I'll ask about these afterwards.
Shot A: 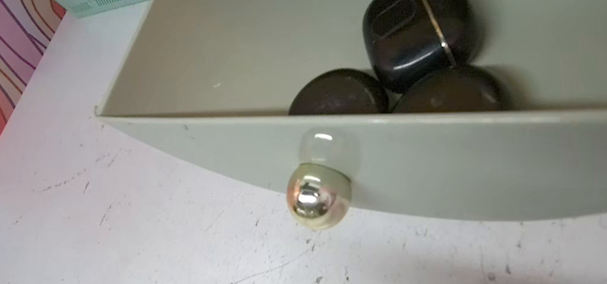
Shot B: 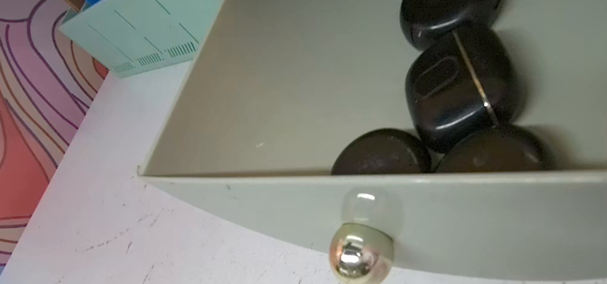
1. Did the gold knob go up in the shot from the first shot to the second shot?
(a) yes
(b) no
(b) no
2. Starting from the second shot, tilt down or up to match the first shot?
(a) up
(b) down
(b) down
